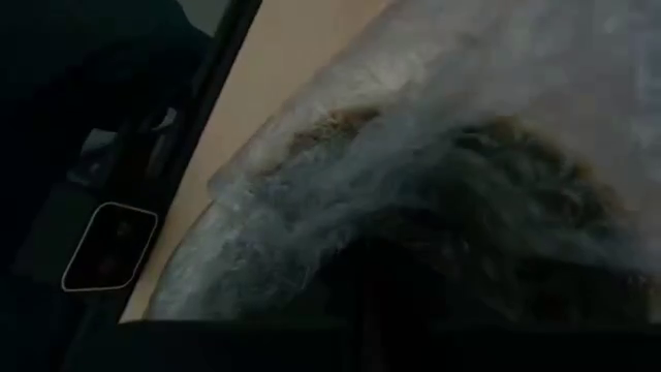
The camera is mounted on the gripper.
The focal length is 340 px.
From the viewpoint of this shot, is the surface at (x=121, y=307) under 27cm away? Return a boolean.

true

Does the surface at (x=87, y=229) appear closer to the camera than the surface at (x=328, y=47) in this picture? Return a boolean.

true

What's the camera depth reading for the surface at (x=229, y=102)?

21.3cm

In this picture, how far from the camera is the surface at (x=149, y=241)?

19.0cm

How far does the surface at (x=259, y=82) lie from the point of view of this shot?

21.7cm

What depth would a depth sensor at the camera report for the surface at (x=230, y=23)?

22.9cm

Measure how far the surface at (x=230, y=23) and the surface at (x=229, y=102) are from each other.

6.2cm

